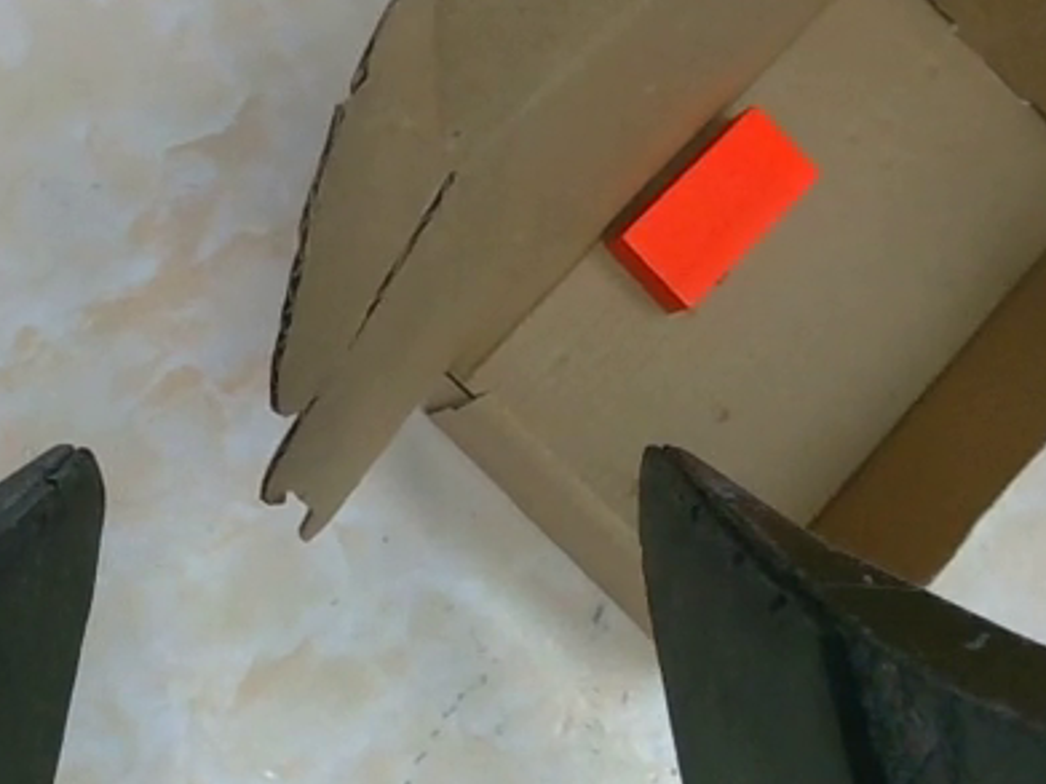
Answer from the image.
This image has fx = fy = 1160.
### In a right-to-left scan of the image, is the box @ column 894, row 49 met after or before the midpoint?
before

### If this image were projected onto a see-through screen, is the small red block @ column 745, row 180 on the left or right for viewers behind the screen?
left

